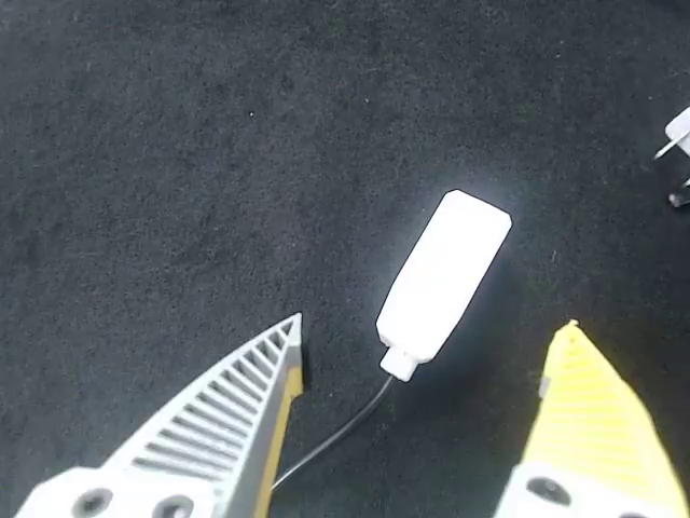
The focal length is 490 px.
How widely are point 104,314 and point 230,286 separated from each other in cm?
4.9

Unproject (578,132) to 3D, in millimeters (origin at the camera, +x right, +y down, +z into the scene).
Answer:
(85, -42, 170)

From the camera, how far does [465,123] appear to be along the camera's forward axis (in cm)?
17.7

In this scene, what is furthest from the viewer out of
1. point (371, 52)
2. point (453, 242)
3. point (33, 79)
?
point (33, 79)

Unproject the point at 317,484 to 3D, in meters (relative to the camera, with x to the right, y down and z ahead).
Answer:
(-0.005, 0.073, 0.156)

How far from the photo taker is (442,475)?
152 mm

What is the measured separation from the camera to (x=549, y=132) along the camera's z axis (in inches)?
6.75

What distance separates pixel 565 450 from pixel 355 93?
0.14 meters

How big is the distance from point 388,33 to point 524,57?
0.05 meters

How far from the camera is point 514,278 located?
0.16 meters

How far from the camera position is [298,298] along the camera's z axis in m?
0.17

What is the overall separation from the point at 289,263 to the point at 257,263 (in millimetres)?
12

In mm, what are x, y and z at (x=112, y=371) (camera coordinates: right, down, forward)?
(-78, 42, 175)

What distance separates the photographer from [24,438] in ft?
0.57

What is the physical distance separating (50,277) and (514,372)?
0.559 feet

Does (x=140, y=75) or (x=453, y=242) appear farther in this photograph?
(x=140, y=75)

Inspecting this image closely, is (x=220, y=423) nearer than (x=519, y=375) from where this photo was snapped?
Yes

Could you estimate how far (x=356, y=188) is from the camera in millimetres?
177

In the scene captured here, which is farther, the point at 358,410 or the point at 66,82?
the point at 66,82

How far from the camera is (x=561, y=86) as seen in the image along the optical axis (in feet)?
0.57

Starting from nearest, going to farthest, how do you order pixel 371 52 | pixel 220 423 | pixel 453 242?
1. pixel 220 423
2. pixel 453 242
3. pixel 371 52

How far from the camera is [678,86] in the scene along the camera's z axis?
16.9cm

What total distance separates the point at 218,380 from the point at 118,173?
125 millimetres
